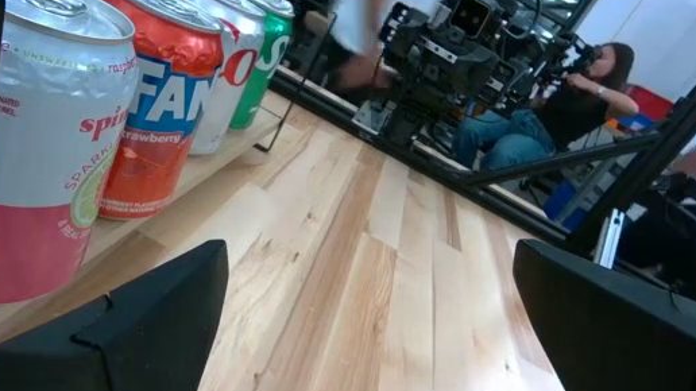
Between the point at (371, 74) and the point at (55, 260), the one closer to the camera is the point at (55, 260).
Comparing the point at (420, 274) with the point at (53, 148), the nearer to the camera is the point at (53, 148).
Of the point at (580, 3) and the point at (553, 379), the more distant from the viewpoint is the point at (580, 3).
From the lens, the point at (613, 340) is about 8cm away.
